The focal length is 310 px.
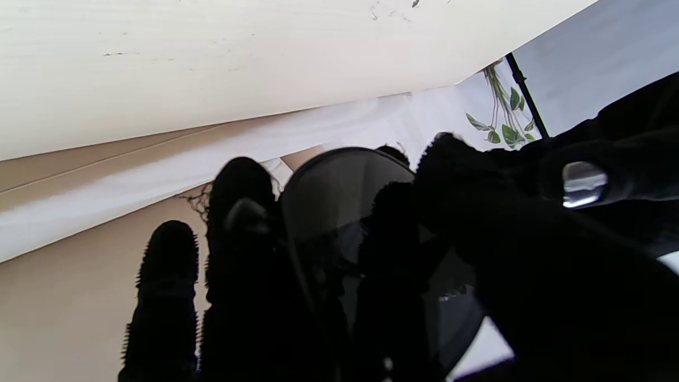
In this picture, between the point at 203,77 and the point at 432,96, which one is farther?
the point at 432,96

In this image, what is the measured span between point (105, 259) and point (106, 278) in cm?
2.2

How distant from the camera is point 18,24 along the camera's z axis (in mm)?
176

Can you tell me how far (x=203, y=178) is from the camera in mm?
427

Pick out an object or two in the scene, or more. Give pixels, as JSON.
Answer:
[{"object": "lens", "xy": [340, 199]}]

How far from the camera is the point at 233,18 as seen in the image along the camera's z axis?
0.252m

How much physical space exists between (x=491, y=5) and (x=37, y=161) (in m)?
0.623

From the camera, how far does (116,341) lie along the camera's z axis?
32.6cm

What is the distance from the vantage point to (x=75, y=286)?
32.2 cm

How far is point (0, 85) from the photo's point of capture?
0.706 feet

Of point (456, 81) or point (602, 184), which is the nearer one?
point (602, 184)

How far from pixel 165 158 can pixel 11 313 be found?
0.225 m

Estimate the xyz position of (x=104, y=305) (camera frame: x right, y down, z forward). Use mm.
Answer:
(-263, 128, 330)

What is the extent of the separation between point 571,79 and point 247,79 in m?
1.006

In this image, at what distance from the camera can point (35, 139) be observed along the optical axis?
0.999ft

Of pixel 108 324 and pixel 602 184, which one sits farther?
pixel 108 324

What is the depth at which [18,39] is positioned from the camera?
18.6cm

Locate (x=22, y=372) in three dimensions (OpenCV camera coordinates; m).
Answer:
(-0.309, 0.177, 0.279)
